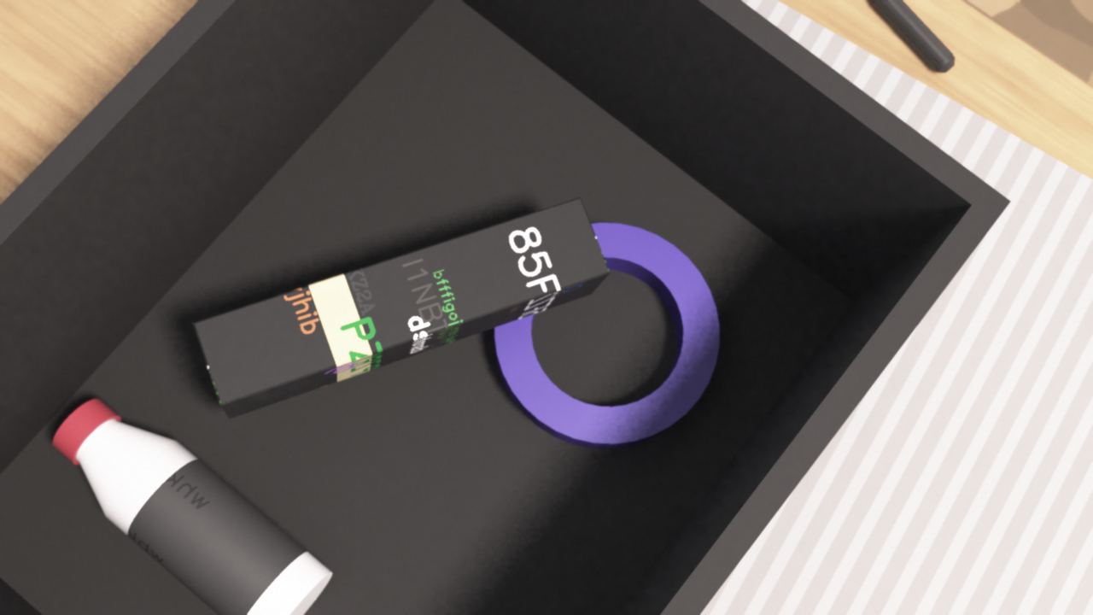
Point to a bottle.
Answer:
(189, 518)

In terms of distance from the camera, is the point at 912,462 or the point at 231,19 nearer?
the point at 231,19

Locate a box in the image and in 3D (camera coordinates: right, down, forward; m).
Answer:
(400, 307), at (-0.066, 0.000, 0.556)

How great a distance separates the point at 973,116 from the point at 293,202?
14.58 inches

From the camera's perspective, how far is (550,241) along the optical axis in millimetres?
574

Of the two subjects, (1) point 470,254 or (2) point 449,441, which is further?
(2) point 449,441

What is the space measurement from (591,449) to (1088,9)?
101.6cm

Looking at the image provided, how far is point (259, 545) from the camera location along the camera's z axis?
567 mm

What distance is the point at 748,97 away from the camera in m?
0.541

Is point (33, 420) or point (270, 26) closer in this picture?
point (270, 26)

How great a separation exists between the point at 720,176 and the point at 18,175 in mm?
367

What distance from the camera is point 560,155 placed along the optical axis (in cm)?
66.1

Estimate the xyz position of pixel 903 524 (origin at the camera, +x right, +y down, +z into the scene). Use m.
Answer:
(0.180, 0.110, 0.627)

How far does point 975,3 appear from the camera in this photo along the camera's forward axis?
4.460ft

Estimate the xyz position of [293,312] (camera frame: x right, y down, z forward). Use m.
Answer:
(-0.112, 0.002, 0.548)

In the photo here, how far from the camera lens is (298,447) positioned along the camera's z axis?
621 millimetres

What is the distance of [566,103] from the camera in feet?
2.189

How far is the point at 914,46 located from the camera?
2.231 feet

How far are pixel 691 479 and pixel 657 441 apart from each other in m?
0.026
